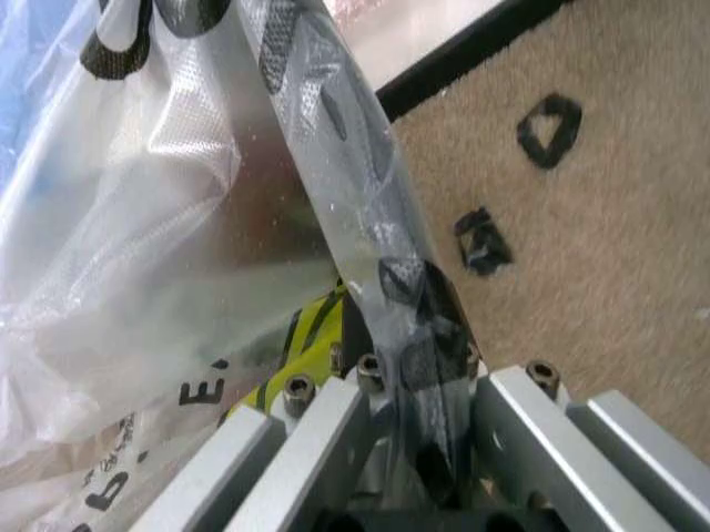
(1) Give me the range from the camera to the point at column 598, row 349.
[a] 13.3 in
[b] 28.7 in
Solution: [a]
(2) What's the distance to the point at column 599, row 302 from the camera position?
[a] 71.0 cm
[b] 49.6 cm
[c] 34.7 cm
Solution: [c]
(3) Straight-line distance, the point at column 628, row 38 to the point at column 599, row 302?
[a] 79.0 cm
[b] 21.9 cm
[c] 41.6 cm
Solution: [b]
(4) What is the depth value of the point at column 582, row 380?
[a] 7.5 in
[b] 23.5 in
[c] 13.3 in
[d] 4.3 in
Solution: [c]
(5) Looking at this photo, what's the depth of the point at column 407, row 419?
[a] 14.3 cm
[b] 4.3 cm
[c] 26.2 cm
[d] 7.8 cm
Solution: [d]
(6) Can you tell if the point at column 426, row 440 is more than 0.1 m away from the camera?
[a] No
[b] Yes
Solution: [a]
